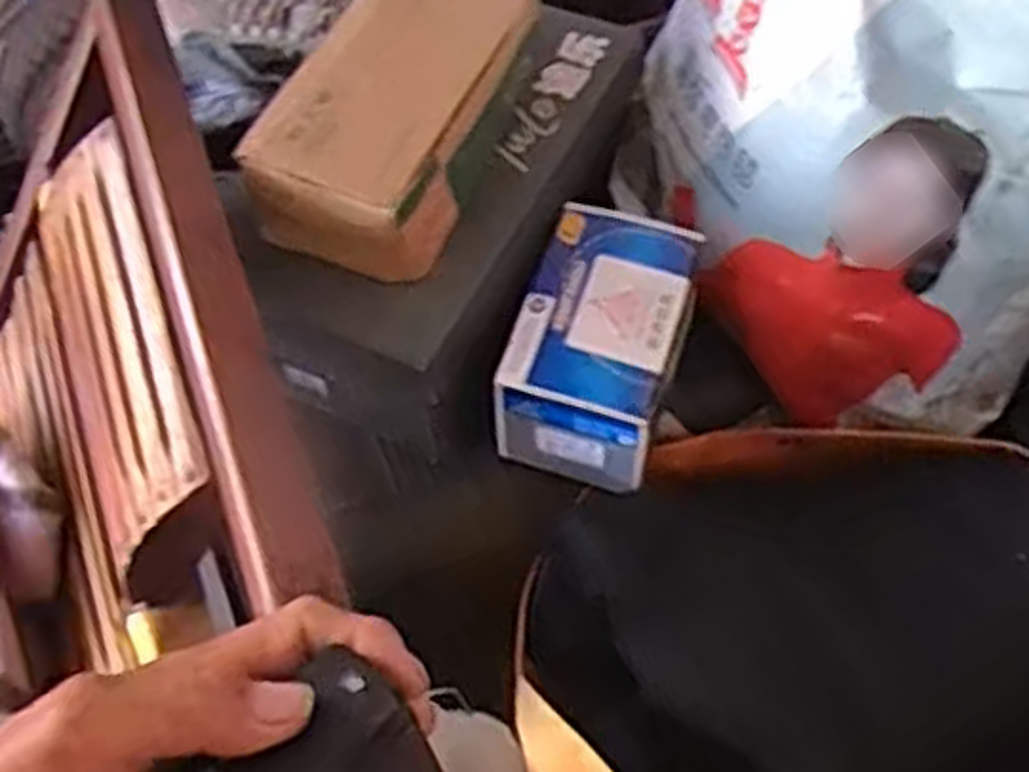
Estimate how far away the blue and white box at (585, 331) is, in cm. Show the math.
Opposite edges: (632, 215), (552, 475)
True size: about 16.2 cm
Size in pixels = sqrt((632 - 552)^2 + (475 - 215)^2) = 272 px
Focal length: about 1180 px
Depth = focal length * true size / size in pixels = 1180 * 16.2 / 272 = 70.3 cm
